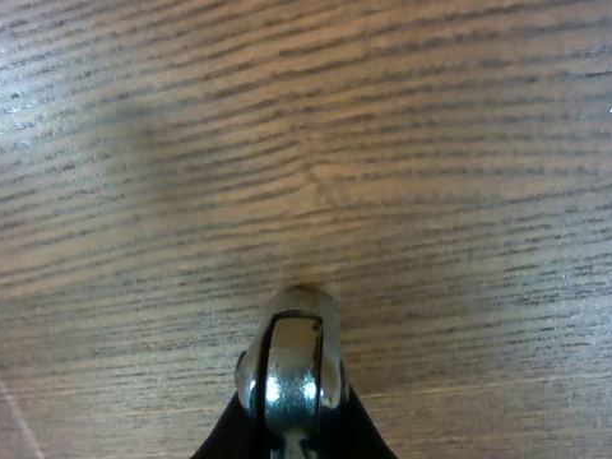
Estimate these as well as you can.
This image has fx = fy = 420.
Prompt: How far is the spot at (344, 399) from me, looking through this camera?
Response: The range from the camera to the spot at (344, 399) is 2.8 in.

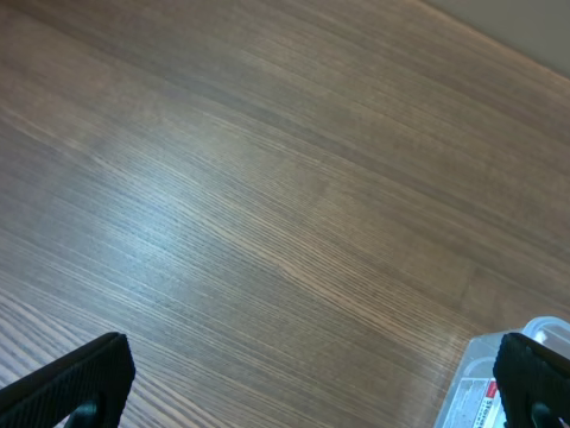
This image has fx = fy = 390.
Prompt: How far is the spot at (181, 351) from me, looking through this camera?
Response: The range from the camera to the spot at (181, 351) is 12.6 in.

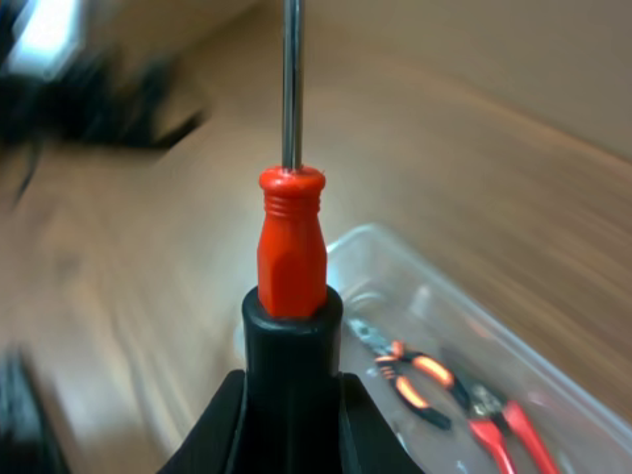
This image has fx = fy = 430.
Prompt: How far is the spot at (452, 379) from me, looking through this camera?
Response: The range from the camera to the spot at (452, 379) is 17.8 in.

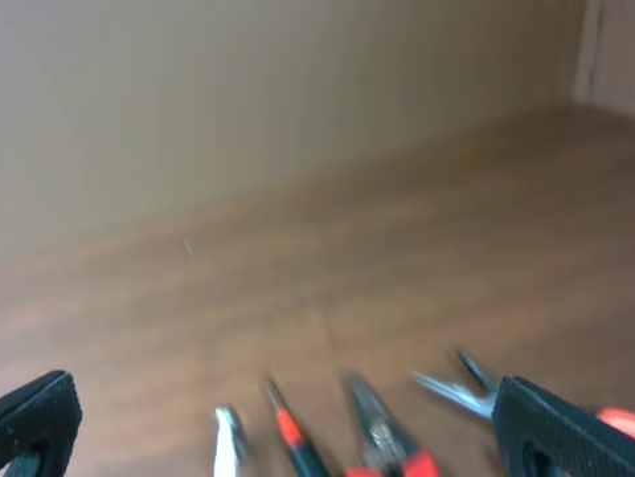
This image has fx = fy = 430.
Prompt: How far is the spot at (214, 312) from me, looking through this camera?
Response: The range from the camera to the spot at (214, 312) is 16.6 in.

